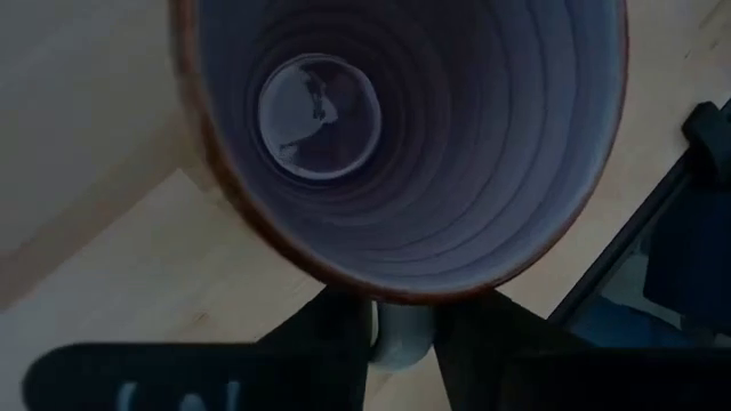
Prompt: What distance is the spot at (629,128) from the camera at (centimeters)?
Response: Looks like 23.1 centimeters.

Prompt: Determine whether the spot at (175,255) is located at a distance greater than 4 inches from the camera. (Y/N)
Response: Y

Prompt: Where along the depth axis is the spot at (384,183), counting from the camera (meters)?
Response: Its depth is about 0.131 meters.

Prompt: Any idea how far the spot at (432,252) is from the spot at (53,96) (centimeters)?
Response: approx 13.6 centimeters

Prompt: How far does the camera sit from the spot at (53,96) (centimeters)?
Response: The depth is 12.4 centimeters.

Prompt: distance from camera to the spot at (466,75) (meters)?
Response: The spot at (466,75) sits about 0.108 meters away.

